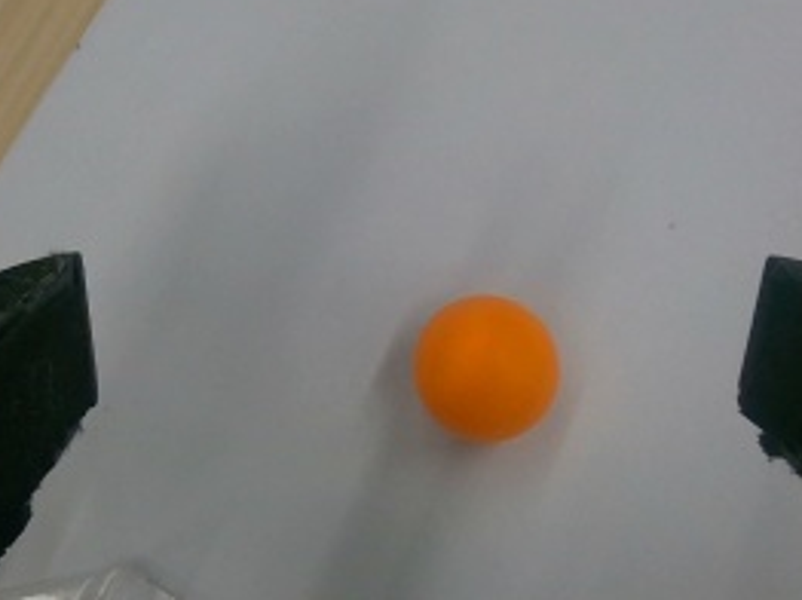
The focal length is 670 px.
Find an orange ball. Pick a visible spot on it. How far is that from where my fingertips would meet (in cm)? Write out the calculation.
Where the fingertips would meet: pixel (414, 277), depth ≈ 11.4 cm
Orange ball: pixel (485, 347), depth ≈ 17.7 cm
Ahead = object depth - fingertip depth = 17.7 - 11.4 = 6.3 cm
Right of the fingertips ≈ 2.4 cm
Down from the fingertips ≈ 2.3 cm
Total distance = √(ahead² + right² + down²) = √(6.3² + 2.4² + 2.3²) = 7.1 cm
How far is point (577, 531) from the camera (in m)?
0.191
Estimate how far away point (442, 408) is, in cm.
17.9
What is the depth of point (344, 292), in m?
0.228
